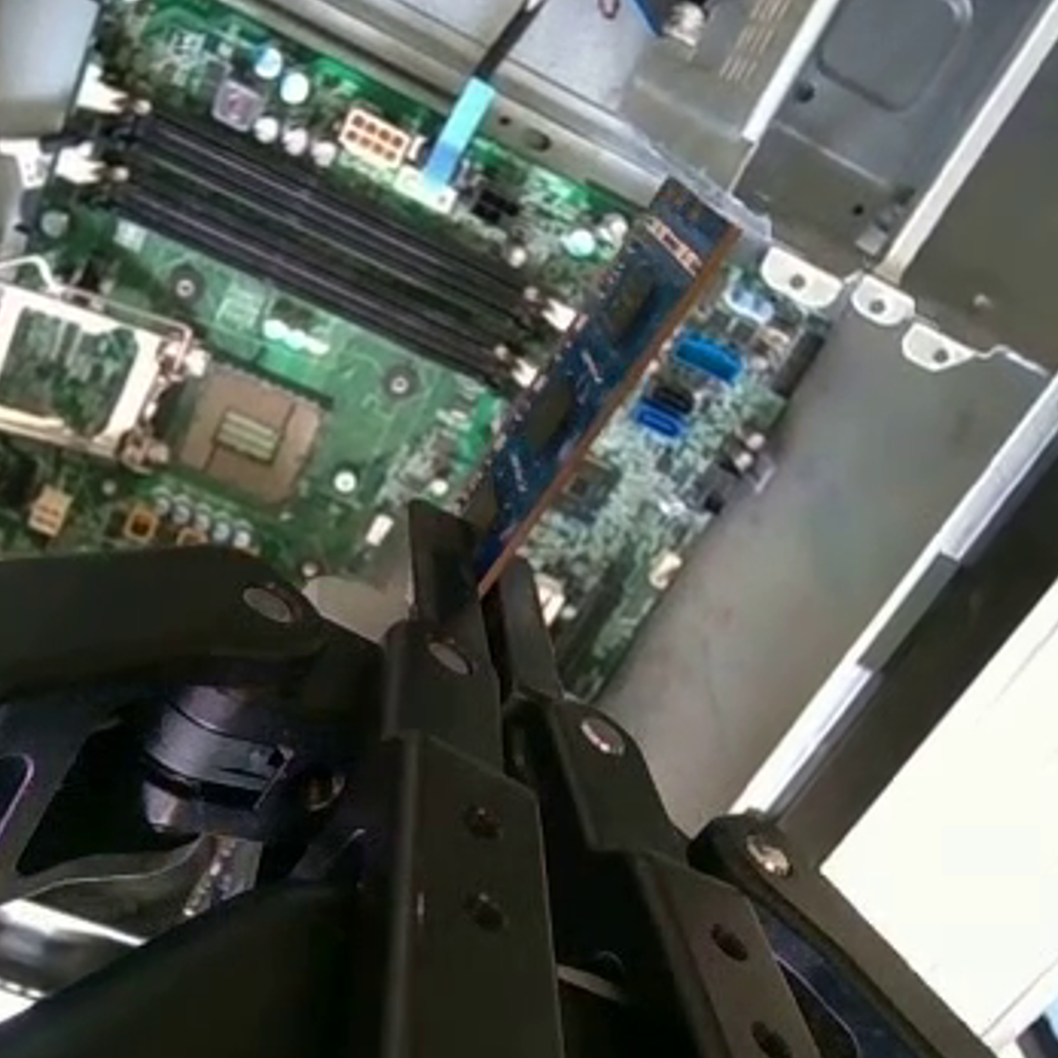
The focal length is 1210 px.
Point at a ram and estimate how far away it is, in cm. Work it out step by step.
Location: (605, 358)
Endpoints: (494, 503), (707, 205)
Size in the image = √((707 − 494)² + (503 − 205)²) = 366 px
Actual size ≈ 4.4 cm
Depth = focal length × actual size / size in the image = 1210 × 4.4 / 366 = 14.5 cm
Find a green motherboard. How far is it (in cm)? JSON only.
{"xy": [257, 358], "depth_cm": 39.2}
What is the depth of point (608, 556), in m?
0.426
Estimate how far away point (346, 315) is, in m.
0.378
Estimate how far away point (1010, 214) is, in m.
0.320
